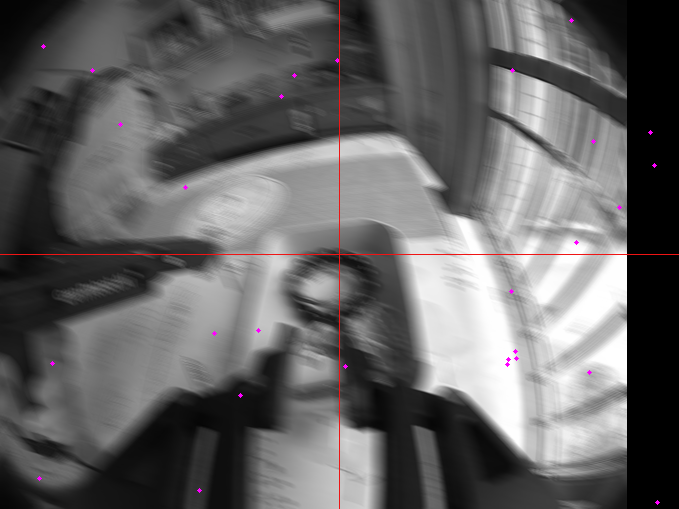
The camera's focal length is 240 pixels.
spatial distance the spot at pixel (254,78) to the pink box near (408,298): 151.5 centimetres
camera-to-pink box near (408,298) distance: 17.7 centimetres
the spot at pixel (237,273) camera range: 28.9 centimetres
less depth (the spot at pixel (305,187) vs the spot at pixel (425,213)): the spot at pixel (425,213)
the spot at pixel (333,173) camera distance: 39.4 centimetres
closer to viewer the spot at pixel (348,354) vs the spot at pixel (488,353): the spot at pixel (348,354)
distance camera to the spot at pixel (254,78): 105.4 centimetres
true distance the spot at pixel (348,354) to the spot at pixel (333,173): 36.6 centimetres
